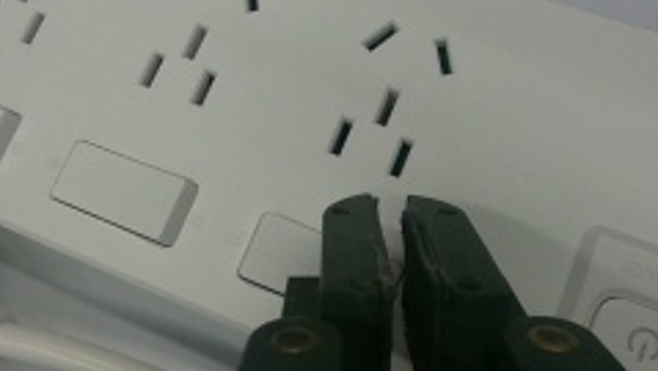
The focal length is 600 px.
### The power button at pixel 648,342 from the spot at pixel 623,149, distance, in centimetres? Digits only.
3.5

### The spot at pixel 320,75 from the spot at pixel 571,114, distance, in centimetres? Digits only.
5.0

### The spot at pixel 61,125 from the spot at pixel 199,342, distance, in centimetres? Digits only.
5.7

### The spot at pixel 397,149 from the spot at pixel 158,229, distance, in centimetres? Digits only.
5.0

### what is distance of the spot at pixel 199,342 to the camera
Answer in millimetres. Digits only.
137

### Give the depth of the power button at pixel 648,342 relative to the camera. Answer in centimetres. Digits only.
10.1

